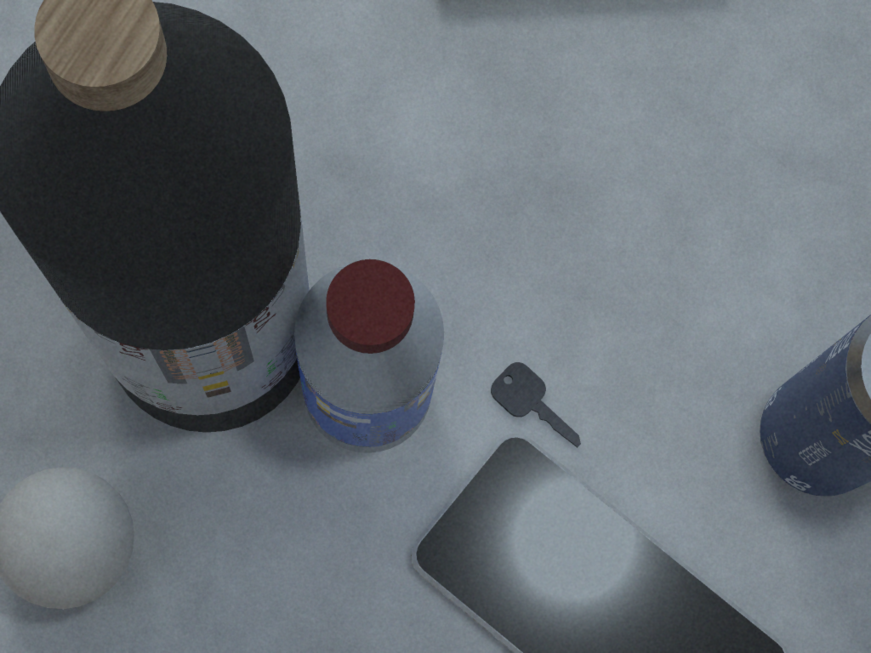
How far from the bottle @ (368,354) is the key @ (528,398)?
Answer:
About 5.7 inches
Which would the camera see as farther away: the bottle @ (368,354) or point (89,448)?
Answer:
Point (89,448)
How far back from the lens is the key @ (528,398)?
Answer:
About 27.2 inches
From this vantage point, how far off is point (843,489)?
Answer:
About 26.2 inches
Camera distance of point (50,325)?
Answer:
About 27.2 inches
